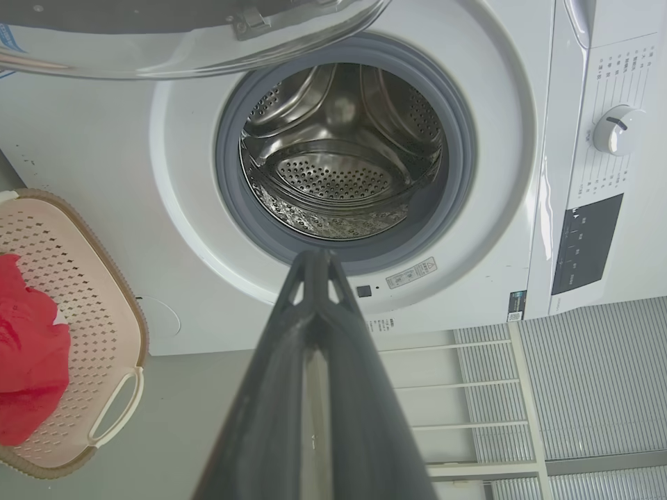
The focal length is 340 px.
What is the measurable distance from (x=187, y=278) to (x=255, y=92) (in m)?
0.32

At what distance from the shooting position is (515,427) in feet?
5.04

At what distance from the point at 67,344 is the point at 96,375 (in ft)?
0.21

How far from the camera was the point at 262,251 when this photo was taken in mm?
544

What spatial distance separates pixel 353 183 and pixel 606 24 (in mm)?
562

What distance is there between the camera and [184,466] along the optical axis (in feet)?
2.57

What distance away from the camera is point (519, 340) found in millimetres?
1620

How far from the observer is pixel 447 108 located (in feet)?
1.33

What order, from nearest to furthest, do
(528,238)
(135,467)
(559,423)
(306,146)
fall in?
(528,238) → (135,467) → (306,146) → (559,423)

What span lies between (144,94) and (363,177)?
1.761 feet

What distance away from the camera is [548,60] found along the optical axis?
36.3 centimetres

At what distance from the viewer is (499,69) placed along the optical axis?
378 mm

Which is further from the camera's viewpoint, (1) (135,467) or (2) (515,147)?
(1) (135,467)

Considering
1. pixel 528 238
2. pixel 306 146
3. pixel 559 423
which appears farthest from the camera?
pixel 559 423

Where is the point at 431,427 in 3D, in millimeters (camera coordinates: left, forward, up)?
(-453, 1612, -824)

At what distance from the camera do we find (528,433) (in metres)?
1.51

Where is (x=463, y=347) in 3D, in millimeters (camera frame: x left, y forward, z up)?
(-628, 1687, -473)

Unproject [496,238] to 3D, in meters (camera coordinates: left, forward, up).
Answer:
(-0.230, 0.492, 0.016)

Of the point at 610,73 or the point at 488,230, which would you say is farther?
the point at 488,230

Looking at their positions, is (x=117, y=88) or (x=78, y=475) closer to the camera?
(x=117, y=88)

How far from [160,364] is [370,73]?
0.79m

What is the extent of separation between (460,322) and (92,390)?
0.57 meters

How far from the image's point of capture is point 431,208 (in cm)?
49.8
